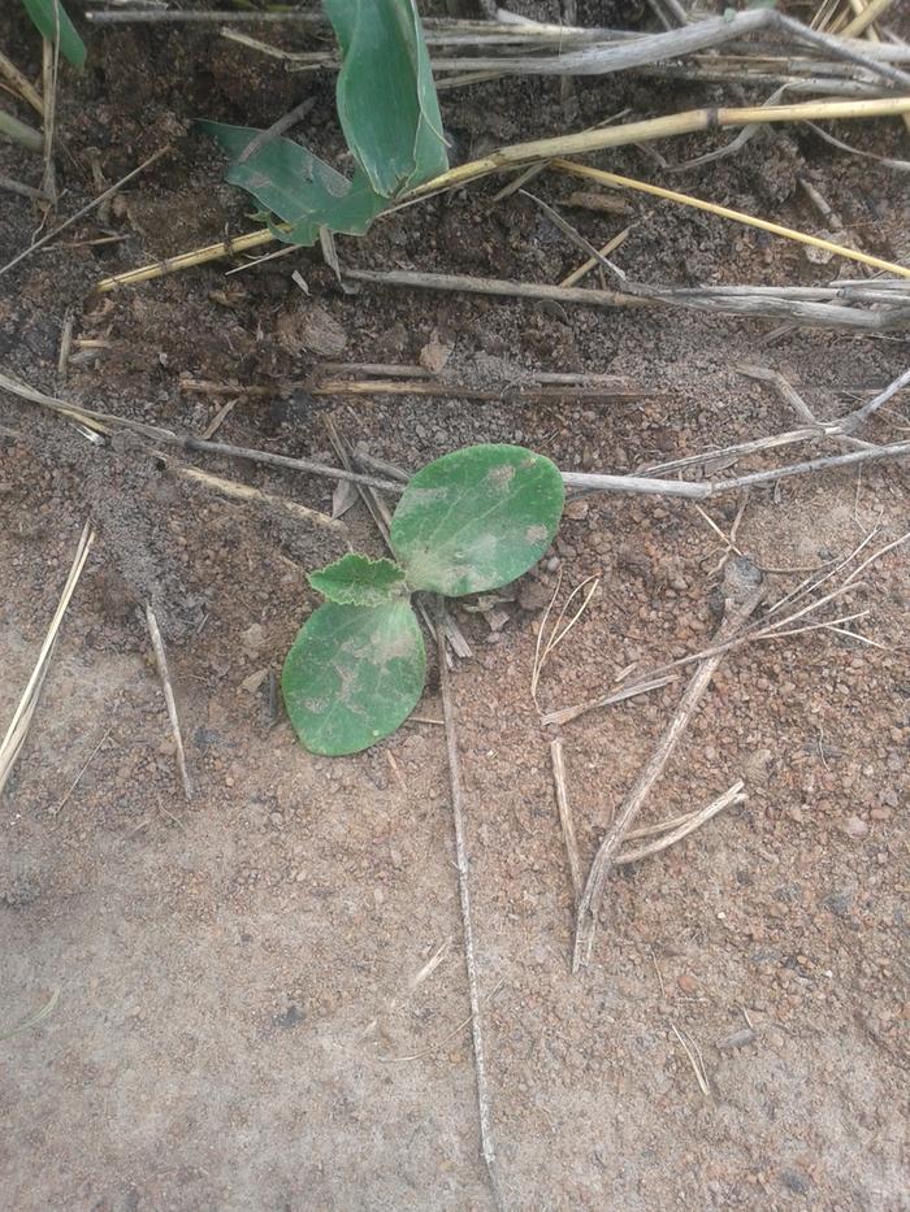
The seedling near (432, 555) and the yellow straw piece near (190, 259): distance (centimeters)? -> about 11.5 centimetres
Report the depth value at the clod of dirt near (310, 331). (Unit: centimeters) -> about 38.9 centimetres
distance camera the long thin stick near (467, 919)
(Unit: centimeters) -> about 37.2 centimetres
What distance is the round green leaf near (476, 518) from the camera at (centimeters)? -> about 38.5 centimetres
Give the depth of the yellow straw piece near (190, 259) relative to the camera. (Unit: centimeters) -> about 38.3 centimetres
Please estimate how far the round green leaf near (476, 518) lies from the long thin stick near (467, 919). (Unit: centimeters) -> about 11.9 centimetres
is the camera less than 70 centimetres away from the seedling near (432, 555)
Write 1 for yes and 0 for no. -> 1
Can you tell if the spot at pixel (66, 733) is more than 54 centimetres away from the camera? Write 1 for yes and 0 for no. -> 0
